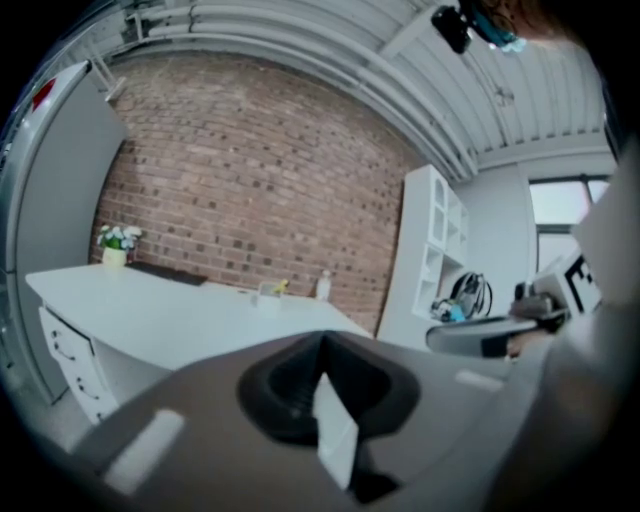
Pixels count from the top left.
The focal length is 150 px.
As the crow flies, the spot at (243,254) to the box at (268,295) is 0.305 metres.
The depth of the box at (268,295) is 0.574 metres.
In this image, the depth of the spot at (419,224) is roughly 0.967 metres.
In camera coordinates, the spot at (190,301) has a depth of 0.414 metres.
